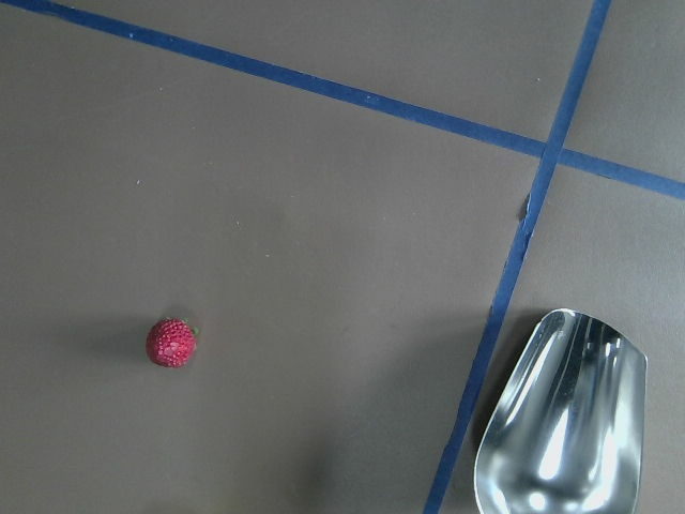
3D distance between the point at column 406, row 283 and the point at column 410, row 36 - 15.8 cm
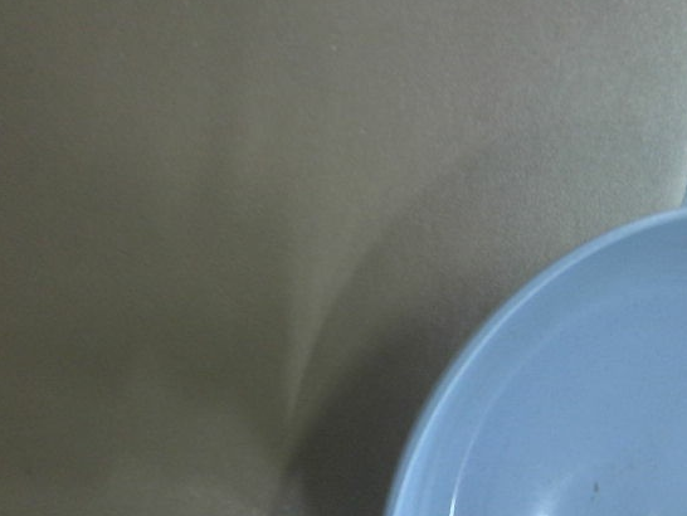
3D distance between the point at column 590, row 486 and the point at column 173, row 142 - 16.6 cm
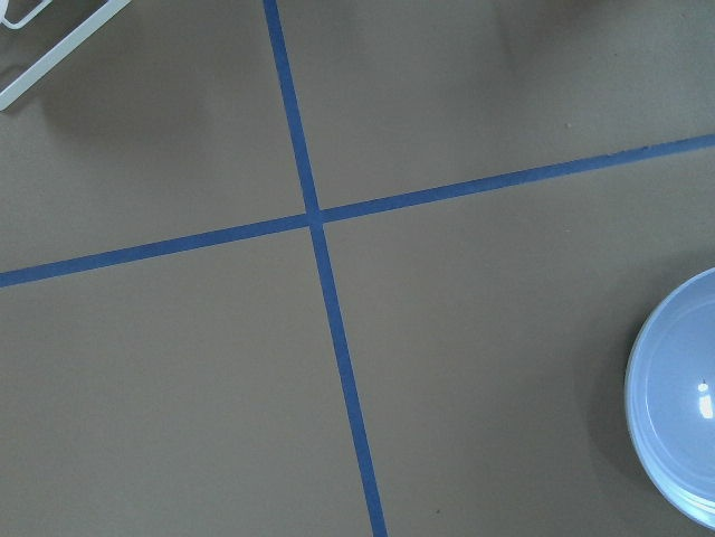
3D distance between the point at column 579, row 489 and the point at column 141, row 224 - 37.1 cm
